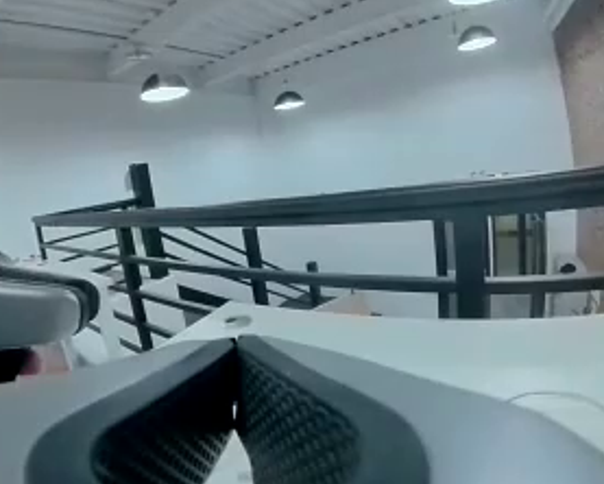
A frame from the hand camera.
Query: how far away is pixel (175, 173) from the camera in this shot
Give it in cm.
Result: 468 centimetres
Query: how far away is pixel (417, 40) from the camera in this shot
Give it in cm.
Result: 466 centimetres
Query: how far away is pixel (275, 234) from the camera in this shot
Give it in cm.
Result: 671 centimetres
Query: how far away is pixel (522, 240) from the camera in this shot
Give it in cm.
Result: 601 centimetres
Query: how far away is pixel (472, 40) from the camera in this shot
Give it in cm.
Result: 330 centimetres
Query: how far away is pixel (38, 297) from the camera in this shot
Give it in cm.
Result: 12 centimetres
